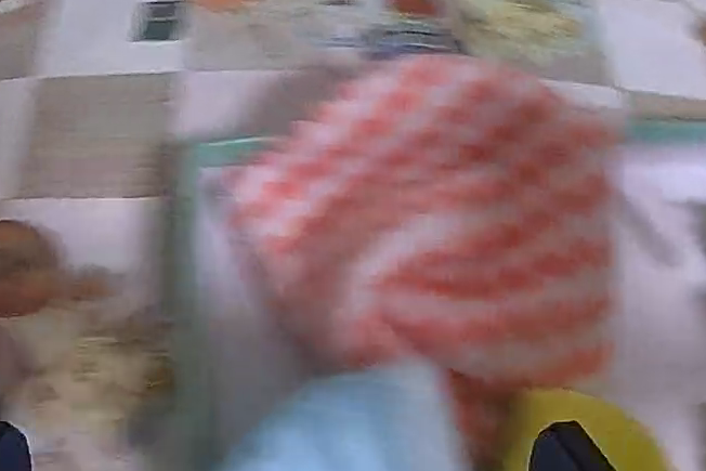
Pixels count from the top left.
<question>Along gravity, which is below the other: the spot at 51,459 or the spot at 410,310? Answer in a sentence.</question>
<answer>It's the spot at 51,459.</answer>
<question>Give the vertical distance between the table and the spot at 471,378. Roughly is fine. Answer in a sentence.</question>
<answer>Its height is 3cm.</answer>
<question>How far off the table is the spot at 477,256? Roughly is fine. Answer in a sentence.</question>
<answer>It's 3cm up.</answer>
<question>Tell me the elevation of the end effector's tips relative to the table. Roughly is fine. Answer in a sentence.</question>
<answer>I'd estimate 9cm.</answer>
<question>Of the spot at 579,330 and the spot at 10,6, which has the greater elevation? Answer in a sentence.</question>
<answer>The spot at 579,330 is higher.</answer>
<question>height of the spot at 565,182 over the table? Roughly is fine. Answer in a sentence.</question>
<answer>It's 5cm up.</answer>
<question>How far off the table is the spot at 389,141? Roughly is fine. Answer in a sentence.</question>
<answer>It's 3cm up.</answer>
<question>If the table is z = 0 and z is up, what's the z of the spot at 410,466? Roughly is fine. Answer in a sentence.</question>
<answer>It's 3cm up.</answer>
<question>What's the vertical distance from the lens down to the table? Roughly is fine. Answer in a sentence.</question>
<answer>The camera is at 22cm.</answer>
